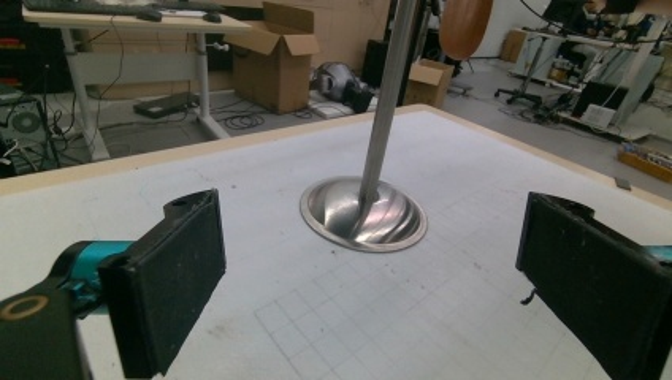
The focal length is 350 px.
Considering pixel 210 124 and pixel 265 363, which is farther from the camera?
pixel 210 124

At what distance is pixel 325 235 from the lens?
1.161 feet

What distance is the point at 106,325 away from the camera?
0.795 feet

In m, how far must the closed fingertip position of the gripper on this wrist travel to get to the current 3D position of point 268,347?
0.177

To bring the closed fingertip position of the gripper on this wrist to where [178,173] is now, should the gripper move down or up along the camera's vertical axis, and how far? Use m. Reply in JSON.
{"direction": "up", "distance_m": 0.028}

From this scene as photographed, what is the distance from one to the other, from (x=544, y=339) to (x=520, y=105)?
390.8 cm

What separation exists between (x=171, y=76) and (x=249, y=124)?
0.515 meters

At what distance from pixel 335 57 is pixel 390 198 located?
2.949m

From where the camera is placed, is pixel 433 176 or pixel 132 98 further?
pixel 132 98

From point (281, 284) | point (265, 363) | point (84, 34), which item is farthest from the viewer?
point (84, 34)

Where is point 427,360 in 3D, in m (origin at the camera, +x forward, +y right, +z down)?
(0.251, 0.067, 0.125)

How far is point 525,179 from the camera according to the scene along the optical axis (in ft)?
1.773

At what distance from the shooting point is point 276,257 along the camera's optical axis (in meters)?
0.323

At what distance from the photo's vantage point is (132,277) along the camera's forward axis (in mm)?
56

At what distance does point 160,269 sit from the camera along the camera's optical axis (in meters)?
0.062

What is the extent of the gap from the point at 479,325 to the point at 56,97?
255.4cm

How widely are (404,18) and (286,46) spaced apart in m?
2.113

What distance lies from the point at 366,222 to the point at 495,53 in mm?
5260

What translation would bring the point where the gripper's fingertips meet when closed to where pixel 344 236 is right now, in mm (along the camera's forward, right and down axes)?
(242, -1, 41)

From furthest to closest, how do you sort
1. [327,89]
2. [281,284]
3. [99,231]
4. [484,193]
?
[327,89] → [484,193] → [99,231] → [281,284]

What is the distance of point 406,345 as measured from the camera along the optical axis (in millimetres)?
260

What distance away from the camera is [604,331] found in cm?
6.8

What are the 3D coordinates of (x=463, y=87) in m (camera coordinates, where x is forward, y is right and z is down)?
(3.797, 1.409, -1.133)

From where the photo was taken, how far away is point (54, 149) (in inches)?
55.71

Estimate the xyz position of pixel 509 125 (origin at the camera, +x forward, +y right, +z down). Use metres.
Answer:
(2.976, 1.505, -0.559)

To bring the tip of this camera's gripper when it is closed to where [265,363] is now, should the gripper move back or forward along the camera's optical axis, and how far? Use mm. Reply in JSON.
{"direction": "forward", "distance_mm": 120}

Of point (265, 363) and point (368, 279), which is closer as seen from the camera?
point (265, 363)
